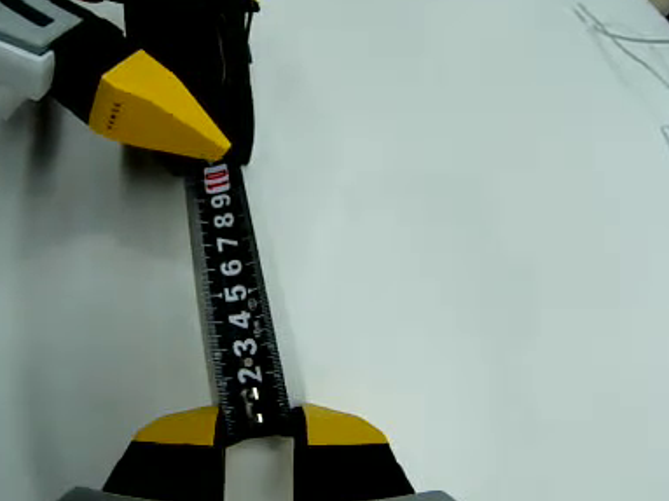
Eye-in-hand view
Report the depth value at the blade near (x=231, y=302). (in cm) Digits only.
11.4
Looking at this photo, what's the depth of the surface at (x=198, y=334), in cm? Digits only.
12.9
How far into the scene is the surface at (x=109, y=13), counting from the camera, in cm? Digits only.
19.3
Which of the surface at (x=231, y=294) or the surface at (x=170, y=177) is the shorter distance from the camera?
surface at (x=231, y=294)
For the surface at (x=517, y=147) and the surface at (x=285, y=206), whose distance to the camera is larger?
surface at (x=517, y=147)
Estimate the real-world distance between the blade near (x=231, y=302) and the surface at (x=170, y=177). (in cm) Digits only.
7.3
